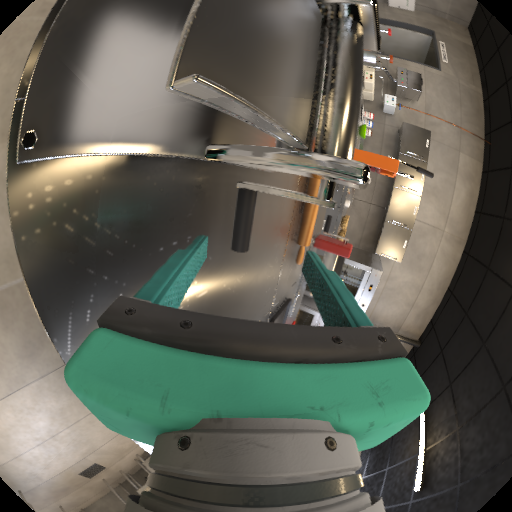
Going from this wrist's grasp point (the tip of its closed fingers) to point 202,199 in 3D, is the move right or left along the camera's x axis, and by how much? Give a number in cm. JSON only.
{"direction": "left", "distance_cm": 7.1}

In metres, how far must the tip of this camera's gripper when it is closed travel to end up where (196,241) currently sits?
0.062

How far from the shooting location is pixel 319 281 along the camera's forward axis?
6.20 inches

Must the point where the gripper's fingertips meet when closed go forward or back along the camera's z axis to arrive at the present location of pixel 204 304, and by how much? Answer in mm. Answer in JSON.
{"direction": "forward", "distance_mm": 129}

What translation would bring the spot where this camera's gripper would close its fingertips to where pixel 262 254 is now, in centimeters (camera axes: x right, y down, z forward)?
(1.5, -0.1, 27.9)

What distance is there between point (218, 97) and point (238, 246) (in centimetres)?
21.7

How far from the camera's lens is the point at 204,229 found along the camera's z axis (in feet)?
0.914

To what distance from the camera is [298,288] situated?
3.411 ft

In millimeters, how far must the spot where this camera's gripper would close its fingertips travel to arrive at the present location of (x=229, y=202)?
135

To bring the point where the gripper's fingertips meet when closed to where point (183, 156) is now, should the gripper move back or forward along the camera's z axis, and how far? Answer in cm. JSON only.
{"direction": "back", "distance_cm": 2.0}

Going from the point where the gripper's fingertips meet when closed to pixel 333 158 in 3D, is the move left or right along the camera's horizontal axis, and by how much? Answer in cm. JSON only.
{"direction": "right", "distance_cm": 6.4}

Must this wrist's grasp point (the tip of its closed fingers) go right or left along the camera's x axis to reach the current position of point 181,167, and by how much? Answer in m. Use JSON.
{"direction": "left", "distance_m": 0.085}

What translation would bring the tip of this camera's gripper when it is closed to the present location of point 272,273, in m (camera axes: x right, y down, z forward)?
(0.048, 0.054, 0.391)

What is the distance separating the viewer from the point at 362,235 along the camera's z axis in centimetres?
264.5

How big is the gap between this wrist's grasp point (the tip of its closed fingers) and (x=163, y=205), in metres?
0.115

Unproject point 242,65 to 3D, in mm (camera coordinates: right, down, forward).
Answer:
(-7, -97, 72)

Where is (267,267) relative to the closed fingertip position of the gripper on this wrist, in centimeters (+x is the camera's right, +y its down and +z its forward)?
(3.1, 3.3, 33.8)

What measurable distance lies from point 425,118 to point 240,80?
3.352 meters

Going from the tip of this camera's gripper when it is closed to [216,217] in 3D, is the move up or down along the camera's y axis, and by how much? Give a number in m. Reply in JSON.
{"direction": "up", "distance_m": 0.055}

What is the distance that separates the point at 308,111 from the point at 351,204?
110.90 inches
